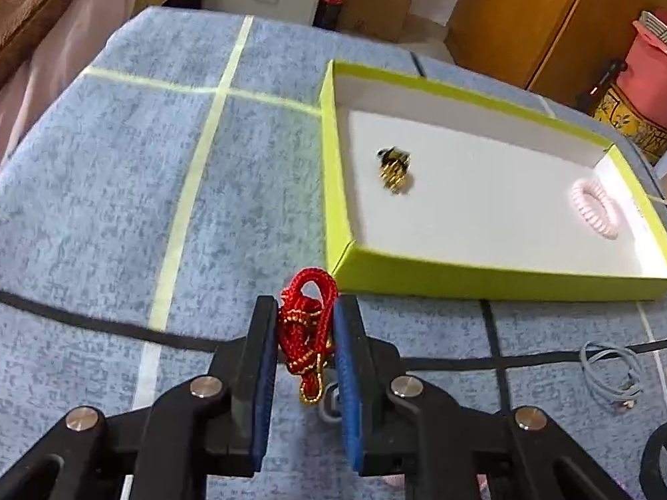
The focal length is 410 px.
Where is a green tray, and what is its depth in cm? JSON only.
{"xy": [503, 278], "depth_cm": 17.3}
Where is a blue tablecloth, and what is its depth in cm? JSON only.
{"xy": [77, 211], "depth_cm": 17.4}
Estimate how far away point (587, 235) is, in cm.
24.8
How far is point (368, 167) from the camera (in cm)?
23.8
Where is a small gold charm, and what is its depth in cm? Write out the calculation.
Location: (394, 167)
Edge pixels: (392, 147), (398, 193)
Apparent span = √((398 - 392)² + (193 - 147)²) = 46 px
Real span ≈ 2.7 cm
Depth = focal length · real span / apparent span = 410 · 2.7 / 46 = 24.1 cm
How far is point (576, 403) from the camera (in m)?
0.158
